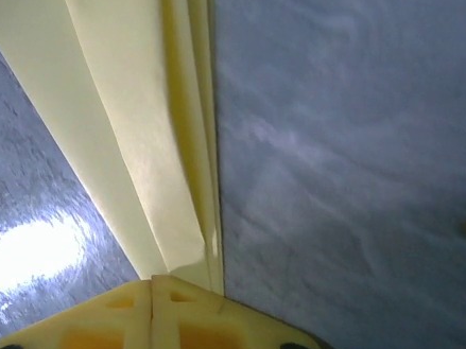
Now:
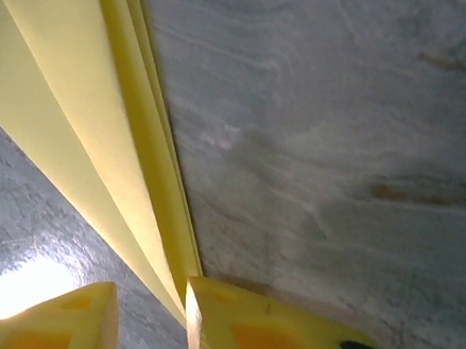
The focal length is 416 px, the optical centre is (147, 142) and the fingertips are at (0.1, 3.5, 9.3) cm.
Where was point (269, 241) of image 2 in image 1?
[292, 260]
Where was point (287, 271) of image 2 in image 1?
[308, 302]
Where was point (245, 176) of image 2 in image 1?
[279, 173]
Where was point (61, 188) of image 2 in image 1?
[62, 147]
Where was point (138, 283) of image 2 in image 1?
[129, 271]
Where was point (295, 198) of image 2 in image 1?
[340, 214]
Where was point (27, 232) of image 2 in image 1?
[25, 190]
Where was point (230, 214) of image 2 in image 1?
[251, 218]
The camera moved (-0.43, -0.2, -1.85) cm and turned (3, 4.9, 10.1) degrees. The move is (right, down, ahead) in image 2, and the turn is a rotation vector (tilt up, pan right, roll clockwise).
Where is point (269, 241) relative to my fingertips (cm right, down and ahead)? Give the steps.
Same point in image 1: (292, 260)
Lens distortion: small
Corrected for the turn = (292, 260) rotated by (-3, -4.9, -10.1) degrees = (275, 256)
Disparity in y = 256 - 241 = 15 px
Pixels from centre = 256 - 142 = 114 px
Depth = (focal length × move down - pixels from centre × move ahead) / disparity = (416 × (-0.2) - 114 × (-1.85)) / 15 = (-83.2 - (-210.9)) / 15 = 127.7 / 15 = 8.5 cm
Right of the camera = (x - centre x) × depth / focal length = (269 - 147) × 8.5 / 416 = 2.5 cm
Down from the camera = (y - centre y) × depth / focal length = (241 - 142) × 8.5 / 416 = 2.0 cm
From the fingertips = (right, down, depth) - fingertips = (2.5, 2.0, 8.5) - (0.1, 3.5, 9.3) = (2.4, -1.5, -0.8) cm
Would the fingertips close on that exact spot? maybe
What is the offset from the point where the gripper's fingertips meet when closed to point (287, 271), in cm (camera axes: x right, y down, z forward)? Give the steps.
Same point in image 1: (308, 302)
Lens distortion: small
Corrected for the turn = (308, 302) rotated by (-3, -4.9, -10.1) degrees = (298, 294)
Disparity in y = 294 - 271 = 23 px
Pixels from centre = 294 - 142 = 152 px
Depth = (focal length × move down - pixels from centre × move ahead) / disparity = (416 × (-0.2) - 152 × (-1.85)) / 23 = (-83.2 - (-281.2)) / 23 = 198 / 23 = 8.6 cm
Right of the camera = (x - centre x) × depth / focal length = (287 - 147) × 8.6 / 416 = 2.9 cm
Down from the camera = (y - centre y) × depth / focal length = (271 - 142) × 8.6 / 416 = 2.7 cm
From the fingertips = (right, down, depth) - fingertips = (2.9, 2.7, 8.6) - (0.1, 3.5, 9.3) = (2.8, -0.8, -0.7) cm
Would the fingertips close on that exact spot? maybe
